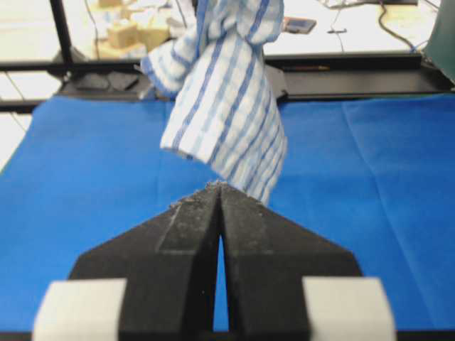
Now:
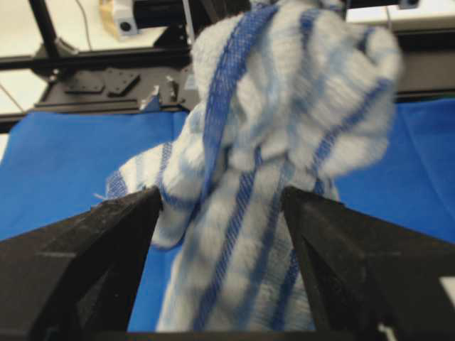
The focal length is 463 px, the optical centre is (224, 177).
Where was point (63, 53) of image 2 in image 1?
[76, 59]
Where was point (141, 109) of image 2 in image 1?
[140, 97]
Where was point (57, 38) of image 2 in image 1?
[72, 46]
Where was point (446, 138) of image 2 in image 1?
[375, 123]
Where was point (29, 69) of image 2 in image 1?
[46, 72]
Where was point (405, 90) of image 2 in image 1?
[347, 93]
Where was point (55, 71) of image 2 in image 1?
[68, 73]
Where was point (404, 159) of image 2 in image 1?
[342, 135]
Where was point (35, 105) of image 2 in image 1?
[54, 94]
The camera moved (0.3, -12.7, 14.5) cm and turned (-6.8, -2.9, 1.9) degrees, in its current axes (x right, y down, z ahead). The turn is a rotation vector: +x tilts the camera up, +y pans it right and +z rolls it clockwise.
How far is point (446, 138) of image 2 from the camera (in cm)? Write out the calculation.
Same point in image 1: (375, 123)
Lens distortion: small
Without the rotation = (375, 123) rotated by (6.8, 2.9, -1.9) degrees = (402, 59)
Disparity in y = 59 - 138 = -79 px
Pixels from centre = 59 - 177 = -118 px
Depth = (focal length * move down - pixels from centre * move ahead) / disparity = (463 * (-12.7) - (-118) * 14.5) / (-79) = (-5880.1 - (-1711)) / (-79) = -4169.1 / (-79) = 52.8 cm
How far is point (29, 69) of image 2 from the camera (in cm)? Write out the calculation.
Same point in image 1: (46, 72)
Lens distortion: small
Without the rotation = (46, 72) rotated by (6.8, 2.9, -1.9) degrees = (63, 21)
Disparity in y = 21 - 69 = -48 px
Pixels from centre = 21 - 177 = -156 px
Depth = (focal length * move down - pixels from centre * move ahead) / disparity = (463 * (-12.7) - (-156) * 14.5) / (-48) = (-5880.1 - (-2262)) / (-48) = -3618.1 / (-48) = 75.4 cm
